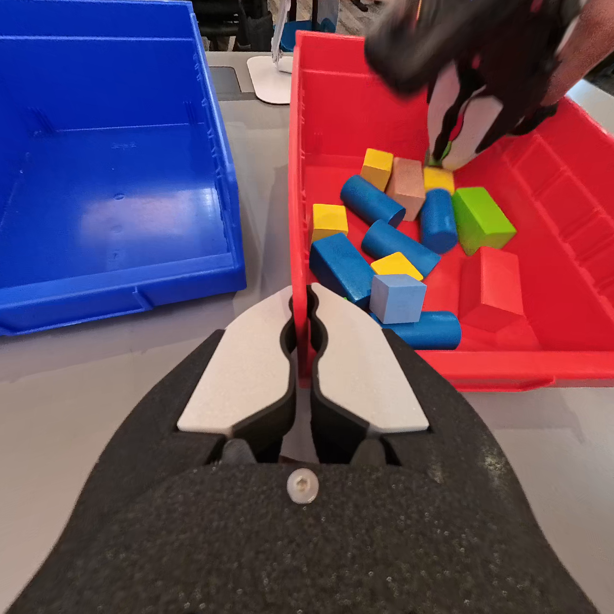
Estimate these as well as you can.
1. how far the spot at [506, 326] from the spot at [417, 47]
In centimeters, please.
18.6 cm.
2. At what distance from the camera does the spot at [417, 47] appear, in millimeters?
126 mm.
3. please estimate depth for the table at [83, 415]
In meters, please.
0.159 m.
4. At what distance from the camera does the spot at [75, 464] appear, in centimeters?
14.6 cm.
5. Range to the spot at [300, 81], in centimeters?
23.6 cm.
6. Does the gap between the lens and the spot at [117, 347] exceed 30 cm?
No.
